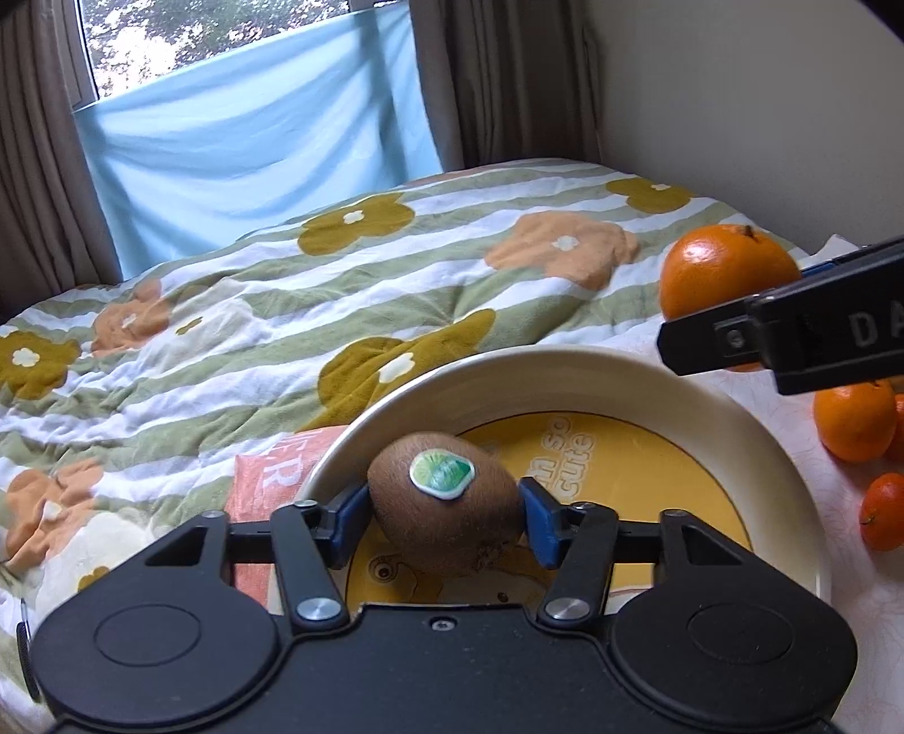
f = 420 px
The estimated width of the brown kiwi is 5.1 cm.
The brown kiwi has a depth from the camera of 12.0 cm.
